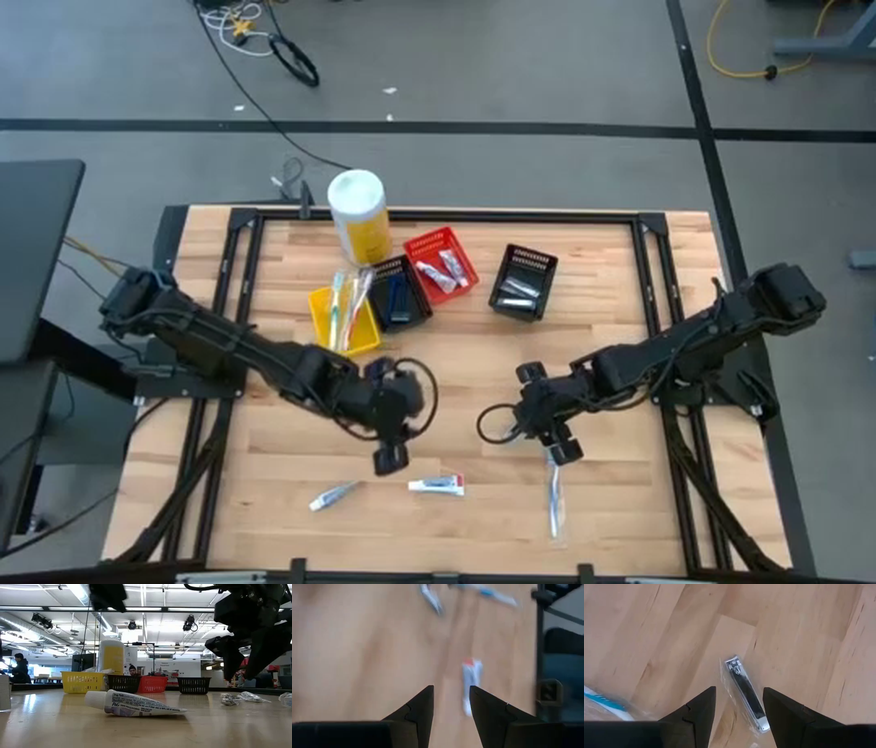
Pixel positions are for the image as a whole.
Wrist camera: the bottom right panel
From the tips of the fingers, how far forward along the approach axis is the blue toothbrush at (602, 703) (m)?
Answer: 0.017 m
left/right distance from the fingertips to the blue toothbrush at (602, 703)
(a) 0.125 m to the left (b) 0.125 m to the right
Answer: (a)
